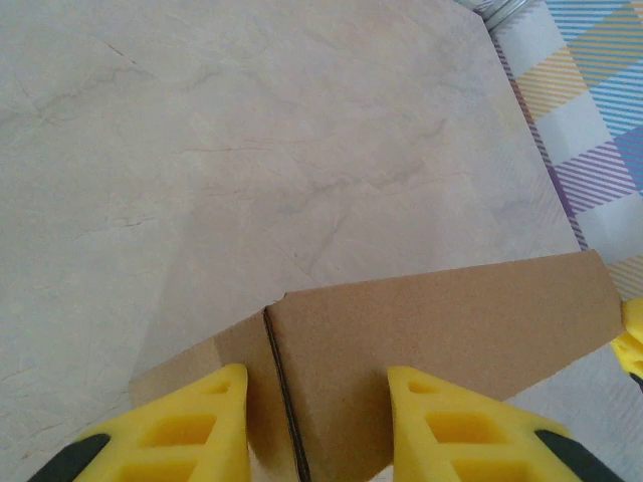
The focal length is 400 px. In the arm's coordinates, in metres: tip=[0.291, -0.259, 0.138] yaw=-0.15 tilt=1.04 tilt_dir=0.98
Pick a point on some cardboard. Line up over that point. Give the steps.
Cardboard: at (492, 328)
Where the gripper would land: (319, 391)
Offset right in the image: about 0.060 m
Offset up in the image: about 0.020 m
Image right, in the arm's axes = (cos(yaw), sin(yaw)) = (cos(-0.15), sin(-0.15)) = (0.989, -0.149)
Image up, in the arm's axes = (-sin(yaw), cos(yaw)) = (0.149, 0.989)
Move = offset right * image right + offset up * image up = 0.060 * (0.989, -0.149) + 0.020 * (0.149, 0.989) = (0.062, 0.011) m
New position = tip + move = (0.291, -0.259) + (0.062, 0.011) = (0.353, -0.248) m
Distance to move = sqrt(0.062^2 + 0.011^2) = 0.063 m
Lined up to begin with (within 0.02 m)? 0.063 >= 0.02, so no
